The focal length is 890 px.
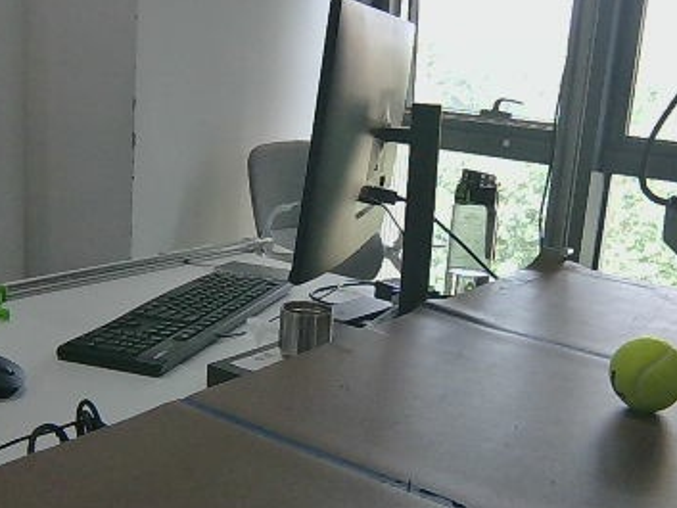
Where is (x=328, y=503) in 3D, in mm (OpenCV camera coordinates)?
(-6, 166, 590)

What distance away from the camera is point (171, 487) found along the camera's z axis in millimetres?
596

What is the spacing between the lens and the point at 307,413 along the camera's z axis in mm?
737

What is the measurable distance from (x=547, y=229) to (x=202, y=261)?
64.5cm

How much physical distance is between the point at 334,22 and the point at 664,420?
20.73 inches

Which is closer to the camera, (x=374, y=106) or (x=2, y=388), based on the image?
(x=2, y=388)

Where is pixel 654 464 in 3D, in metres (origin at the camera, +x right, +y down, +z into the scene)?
(0.246, 0.164, 0.681)

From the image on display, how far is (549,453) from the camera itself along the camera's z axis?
693mm

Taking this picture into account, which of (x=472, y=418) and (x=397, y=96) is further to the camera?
(x=397, y=96)

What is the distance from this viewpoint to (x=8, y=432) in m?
0.891

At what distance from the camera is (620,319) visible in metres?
1.095

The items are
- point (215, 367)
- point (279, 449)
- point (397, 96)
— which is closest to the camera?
point (279, 449)

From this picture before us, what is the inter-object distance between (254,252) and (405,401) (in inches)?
42.40

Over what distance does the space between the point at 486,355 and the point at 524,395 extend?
0.109 metres

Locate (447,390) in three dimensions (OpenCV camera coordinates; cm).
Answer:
(10.0, 12.5, 81.0)

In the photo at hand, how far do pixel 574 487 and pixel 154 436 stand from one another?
0.313m

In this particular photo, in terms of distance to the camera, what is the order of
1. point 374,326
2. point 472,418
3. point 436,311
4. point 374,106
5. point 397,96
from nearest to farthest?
point 472,418 < point 374,326 < point 436,311 < point 374,106 < point 397,96

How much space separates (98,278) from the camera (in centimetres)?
146.5

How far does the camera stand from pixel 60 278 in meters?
1.419

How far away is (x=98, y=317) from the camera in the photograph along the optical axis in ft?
4.211

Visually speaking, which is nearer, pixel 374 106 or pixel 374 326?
pixel 374 326

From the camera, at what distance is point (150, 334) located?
1162mm

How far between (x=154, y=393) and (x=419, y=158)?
18.24 inches
